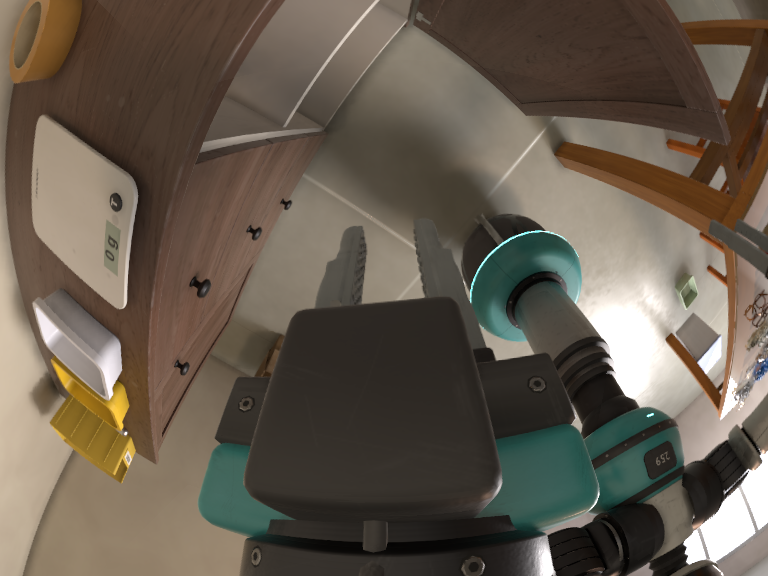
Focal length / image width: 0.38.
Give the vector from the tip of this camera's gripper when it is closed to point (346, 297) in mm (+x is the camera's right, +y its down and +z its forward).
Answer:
(-17, 34, -57)

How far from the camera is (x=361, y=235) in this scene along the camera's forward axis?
15.3cm

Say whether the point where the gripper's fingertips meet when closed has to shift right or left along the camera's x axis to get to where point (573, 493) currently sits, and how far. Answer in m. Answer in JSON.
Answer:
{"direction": "right", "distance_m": 0.030}

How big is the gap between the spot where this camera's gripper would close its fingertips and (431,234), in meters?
0.03

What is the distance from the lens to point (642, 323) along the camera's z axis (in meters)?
1.29

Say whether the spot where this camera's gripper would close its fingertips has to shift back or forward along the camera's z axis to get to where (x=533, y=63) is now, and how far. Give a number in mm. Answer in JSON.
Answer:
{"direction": "forward", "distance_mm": 264}

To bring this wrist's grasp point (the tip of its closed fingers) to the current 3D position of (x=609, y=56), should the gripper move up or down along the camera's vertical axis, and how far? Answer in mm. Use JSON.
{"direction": "up", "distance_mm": 313}

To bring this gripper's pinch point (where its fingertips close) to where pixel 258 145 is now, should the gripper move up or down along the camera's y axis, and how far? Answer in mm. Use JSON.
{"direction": "up", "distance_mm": 173}

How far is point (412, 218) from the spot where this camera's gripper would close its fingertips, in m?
0.89

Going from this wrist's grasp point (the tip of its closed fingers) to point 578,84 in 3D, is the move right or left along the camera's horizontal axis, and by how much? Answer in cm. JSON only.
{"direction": "right", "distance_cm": 37.4}

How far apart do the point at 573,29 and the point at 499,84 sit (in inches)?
18.70

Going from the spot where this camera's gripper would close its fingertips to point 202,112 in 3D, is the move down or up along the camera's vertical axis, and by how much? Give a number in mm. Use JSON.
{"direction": "up", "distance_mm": 101}

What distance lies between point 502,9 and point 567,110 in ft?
0.99

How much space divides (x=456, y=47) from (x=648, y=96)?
573 millimetres

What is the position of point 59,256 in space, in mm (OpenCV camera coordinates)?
(-409, -40, 198)

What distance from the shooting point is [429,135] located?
865 mm

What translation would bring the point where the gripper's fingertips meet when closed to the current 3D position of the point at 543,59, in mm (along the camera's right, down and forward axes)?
(313, -423, 222)

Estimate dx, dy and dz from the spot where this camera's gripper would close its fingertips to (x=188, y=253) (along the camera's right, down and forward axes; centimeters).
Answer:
(-26.5, -1.6, 16.1)

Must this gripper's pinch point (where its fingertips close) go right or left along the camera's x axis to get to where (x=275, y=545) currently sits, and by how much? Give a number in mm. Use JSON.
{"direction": "left", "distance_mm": 19}

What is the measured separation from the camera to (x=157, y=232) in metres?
0.21
